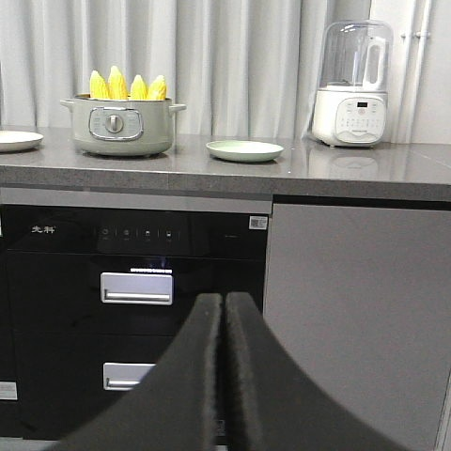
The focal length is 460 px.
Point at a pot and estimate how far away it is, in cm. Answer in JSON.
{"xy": [109, 127], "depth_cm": 105.5}
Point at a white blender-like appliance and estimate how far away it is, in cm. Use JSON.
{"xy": [349, 113], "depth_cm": 138.6}
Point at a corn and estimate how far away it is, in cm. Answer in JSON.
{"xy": [117, 86], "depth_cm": 122.2}
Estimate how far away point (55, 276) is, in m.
1.08
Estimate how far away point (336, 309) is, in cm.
109.1
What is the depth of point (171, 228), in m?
1.05
